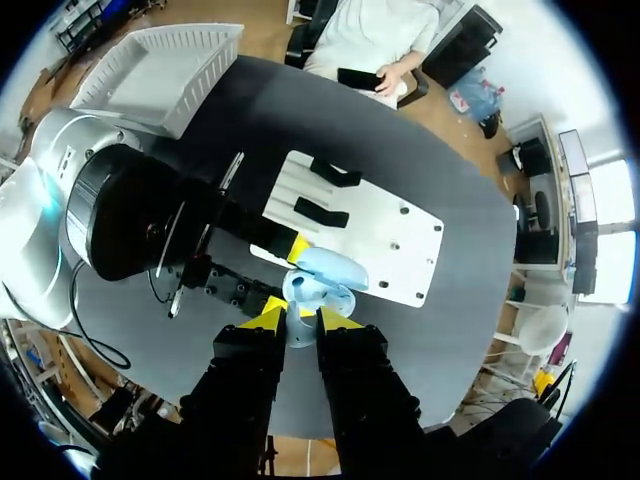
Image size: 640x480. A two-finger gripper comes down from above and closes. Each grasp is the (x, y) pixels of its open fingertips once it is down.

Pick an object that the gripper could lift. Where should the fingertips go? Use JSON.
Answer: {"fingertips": [[312, 230], [322, 201]]}

